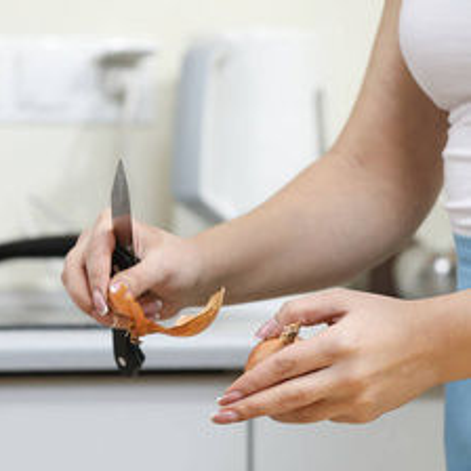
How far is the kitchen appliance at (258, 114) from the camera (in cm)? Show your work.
Opposite edges: (237, 30), (237, 216)
True span ≈ 19.2 cm
Span in pixels = 216 - 30 = 186 px
Focal length ≈ 2460 px
Depth = focal length · true span / span in pixels = 2460 · 19.2 / 186 = 253.9 cm
